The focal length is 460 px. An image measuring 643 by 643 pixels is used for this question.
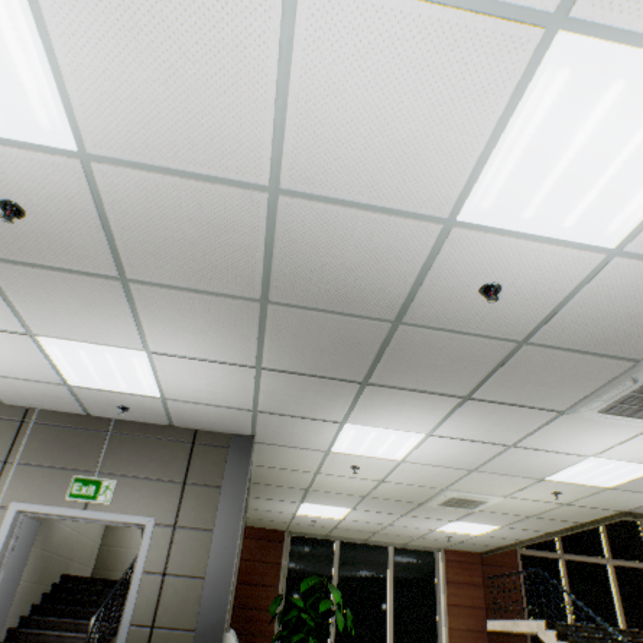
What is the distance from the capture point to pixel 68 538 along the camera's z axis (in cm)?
820

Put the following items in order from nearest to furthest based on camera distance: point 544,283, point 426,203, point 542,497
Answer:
1. point 426,203
2. point 544,283
3. point 542,497

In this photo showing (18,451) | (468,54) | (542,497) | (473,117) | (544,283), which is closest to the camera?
(468,54)

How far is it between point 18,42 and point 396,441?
4.79 meters

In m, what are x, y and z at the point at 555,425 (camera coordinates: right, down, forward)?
(2.44, 1.11, 4.75)

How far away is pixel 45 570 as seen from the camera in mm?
7368

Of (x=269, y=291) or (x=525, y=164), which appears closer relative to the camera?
(x=525, y=164)

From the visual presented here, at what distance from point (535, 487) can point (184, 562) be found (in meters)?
4.93

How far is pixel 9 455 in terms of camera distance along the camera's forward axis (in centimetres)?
510

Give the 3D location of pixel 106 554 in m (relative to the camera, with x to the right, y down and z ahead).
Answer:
(-4.89, 5.30, 9.88)

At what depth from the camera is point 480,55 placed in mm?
2004

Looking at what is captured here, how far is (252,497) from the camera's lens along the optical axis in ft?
27.3

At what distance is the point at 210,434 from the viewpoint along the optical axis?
5.61m

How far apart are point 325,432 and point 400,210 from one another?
3.38 metres

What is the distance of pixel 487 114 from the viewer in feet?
7.20

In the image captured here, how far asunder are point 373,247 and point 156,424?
3961 mm

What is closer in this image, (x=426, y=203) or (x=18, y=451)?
(x=426, y=203)

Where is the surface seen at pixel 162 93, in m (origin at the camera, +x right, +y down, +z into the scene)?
(-0.72, -1.01, 2.23)

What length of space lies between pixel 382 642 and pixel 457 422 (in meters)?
8.03

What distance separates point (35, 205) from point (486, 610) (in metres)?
12.2

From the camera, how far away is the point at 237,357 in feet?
13.5

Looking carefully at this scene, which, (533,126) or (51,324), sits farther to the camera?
(51,324)

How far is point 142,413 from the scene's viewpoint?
5.36 m
